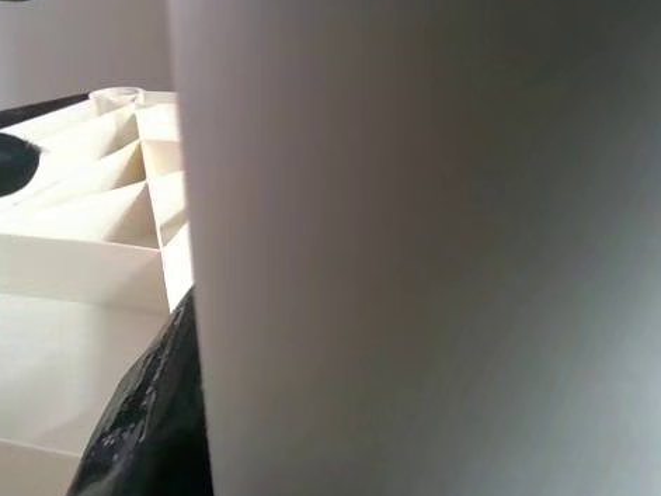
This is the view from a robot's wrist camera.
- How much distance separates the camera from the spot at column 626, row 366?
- roughly 56 mm
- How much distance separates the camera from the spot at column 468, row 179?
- roughly 49 mm
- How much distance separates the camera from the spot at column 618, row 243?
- roughly 51 mm
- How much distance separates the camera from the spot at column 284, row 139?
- roughly 51 mm
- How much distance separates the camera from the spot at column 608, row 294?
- roughly 53 mm
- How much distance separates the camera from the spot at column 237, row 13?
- roughly 48 mm
